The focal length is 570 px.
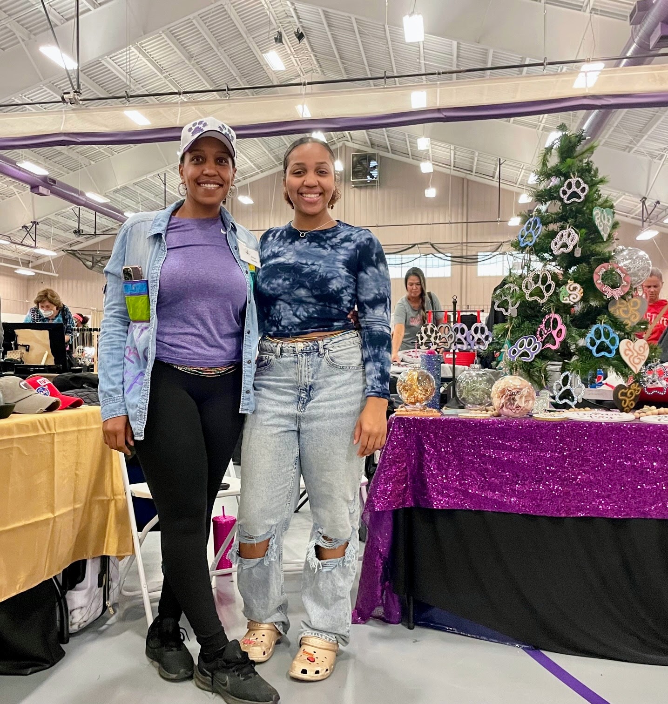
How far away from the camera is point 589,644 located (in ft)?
5.40

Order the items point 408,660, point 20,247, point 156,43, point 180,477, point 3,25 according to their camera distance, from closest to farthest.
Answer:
point 180,477 → point 408,660 → point 3,25 → point 156,43 → point 20,247

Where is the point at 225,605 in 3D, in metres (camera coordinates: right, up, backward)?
(-0.39, -0.91, -2.06)

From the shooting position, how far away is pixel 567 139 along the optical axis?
2.03 metres

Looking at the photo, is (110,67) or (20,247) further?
(20,247)

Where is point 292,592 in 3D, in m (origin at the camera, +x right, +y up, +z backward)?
(-0.16, -0.89, -2.12)

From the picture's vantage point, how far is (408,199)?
14.0 m

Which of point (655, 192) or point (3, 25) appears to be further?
point (655, 192)

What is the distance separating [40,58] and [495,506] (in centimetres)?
718

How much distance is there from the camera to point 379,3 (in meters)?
5.51

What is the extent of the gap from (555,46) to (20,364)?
18.2 feet

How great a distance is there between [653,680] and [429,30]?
19.1ft

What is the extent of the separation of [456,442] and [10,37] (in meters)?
7.80

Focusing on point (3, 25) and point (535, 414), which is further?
point (3, 25)

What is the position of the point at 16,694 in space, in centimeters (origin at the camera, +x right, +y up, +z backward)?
(-79, -85, -142)

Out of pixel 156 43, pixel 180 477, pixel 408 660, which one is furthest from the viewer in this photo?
pixel 156 43

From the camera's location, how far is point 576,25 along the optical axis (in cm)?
541

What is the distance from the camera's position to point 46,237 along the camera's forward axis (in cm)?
1523

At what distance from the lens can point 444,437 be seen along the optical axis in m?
1.75

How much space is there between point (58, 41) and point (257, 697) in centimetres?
681

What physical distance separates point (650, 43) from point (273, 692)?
5.38m

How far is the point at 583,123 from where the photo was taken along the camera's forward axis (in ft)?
22.8

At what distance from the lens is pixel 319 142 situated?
1515 millimetres
